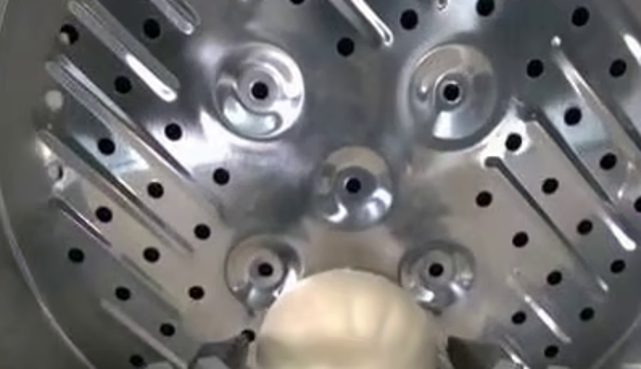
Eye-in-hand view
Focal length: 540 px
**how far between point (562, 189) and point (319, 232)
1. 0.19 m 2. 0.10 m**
2. 0.10 m

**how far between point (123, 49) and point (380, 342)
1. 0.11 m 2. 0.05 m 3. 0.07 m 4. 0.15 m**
4. 0.15 m

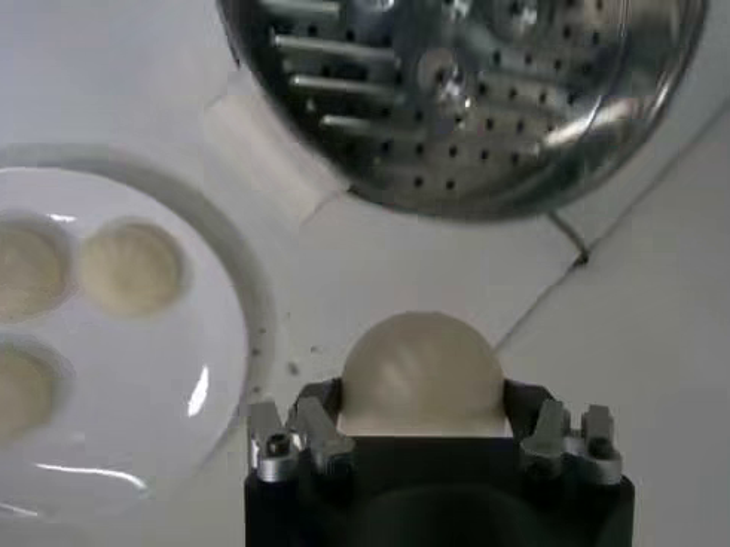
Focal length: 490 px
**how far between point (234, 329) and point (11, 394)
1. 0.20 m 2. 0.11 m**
1. 0.20 m

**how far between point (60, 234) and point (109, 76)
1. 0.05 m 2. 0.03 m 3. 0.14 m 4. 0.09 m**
3. 0.14 m

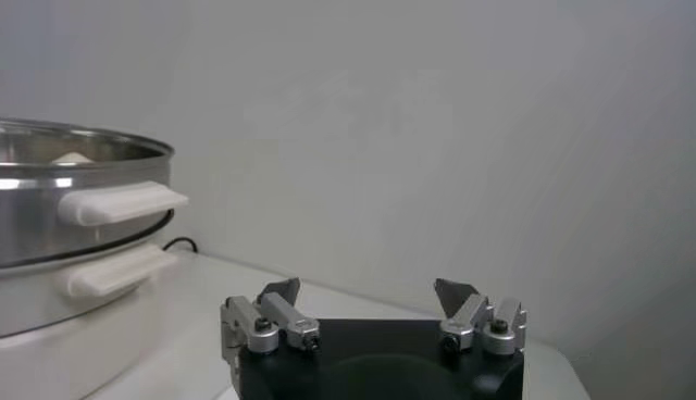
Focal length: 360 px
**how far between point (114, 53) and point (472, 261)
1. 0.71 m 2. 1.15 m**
1. 0.71 m

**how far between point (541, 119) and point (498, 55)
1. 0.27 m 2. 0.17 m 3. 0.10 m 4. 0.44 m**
3. 0.10 m

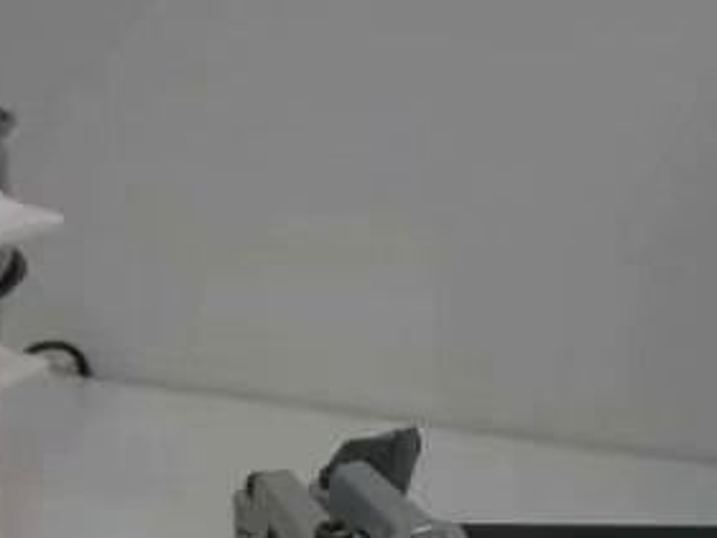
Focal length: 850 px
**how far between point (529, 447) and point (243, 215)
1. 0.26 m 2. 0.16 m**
1. 0.26 m

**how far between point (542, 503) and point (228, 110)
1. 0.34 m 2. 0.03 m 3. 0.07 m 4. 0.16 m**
1. 0.34 m

